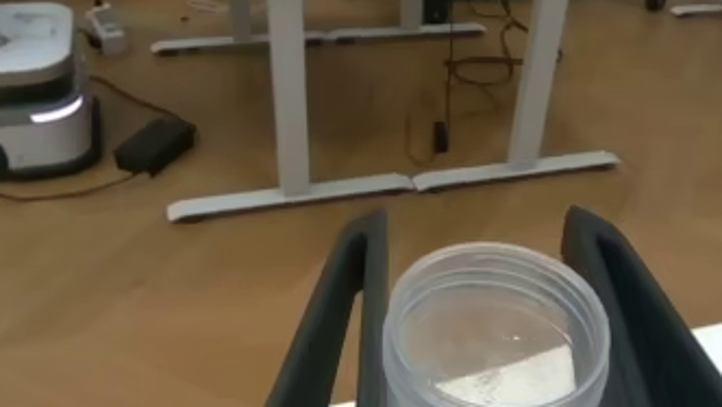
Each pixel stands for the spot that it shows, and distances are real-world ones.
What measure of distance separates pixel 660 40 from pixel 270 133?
160.3cm

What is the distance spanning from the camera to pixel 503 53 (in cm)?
252.3

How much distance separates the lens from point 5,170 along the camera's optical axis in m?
1.762

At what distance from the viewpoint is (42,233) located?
162.5 cm

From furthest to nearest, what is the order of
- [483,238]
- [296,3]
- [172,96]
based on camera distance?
[172,96] > [483,238] > [296,3]

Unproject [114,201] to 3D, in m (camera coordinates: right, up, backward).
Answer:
(-0.583, 0.001, -1.734)

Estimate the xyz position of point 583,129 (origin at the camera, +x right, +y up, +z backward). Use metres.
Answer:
(0.672, 0.221, -2.084)

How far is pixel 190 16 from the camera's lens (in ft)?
8.890

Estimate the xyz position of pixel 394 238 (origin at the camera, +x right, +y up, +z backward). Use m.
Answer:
(0.082, -0.083, -1.639)

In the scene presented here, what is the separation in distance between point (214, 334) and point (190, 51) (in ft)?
4.400

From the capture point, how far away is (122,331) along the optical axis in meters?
1.384

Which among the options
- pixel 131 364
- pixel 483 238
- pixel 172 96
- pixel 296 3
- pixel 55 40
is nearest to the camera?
pixel 131 364

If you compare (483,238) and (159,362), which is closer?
(159,362)

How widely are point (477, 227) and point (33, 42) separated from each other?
3.768 ft

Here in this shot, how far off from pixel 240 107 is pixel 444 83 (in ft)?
2.151

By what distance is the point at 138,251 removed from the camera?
1.579 metres

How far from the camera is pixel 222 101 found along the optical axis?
2164 millimetres

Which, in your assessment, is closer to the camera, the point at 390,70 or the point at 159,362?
the point at 159,362

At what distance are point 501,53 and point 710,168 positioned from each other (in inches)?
34.73

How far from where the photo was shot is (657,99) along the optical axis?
2263mm

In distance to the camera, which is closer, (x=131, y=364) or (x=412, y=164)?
(x=131, y=364)

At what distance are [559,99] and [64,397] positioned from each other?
1.668 metres

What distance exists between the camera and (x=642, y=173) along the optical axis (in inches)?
74.63
